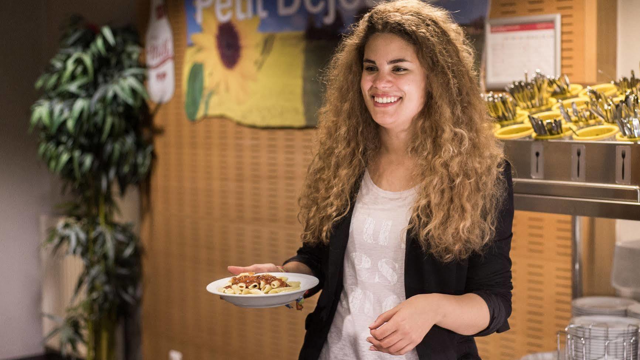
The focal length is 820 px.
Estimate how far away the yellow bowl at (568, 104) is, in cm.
254.9
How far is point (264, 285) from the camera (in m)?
1.871
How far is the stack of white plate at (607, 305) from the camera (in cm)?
269.9
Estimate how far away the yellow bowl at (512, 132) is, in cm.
250.0
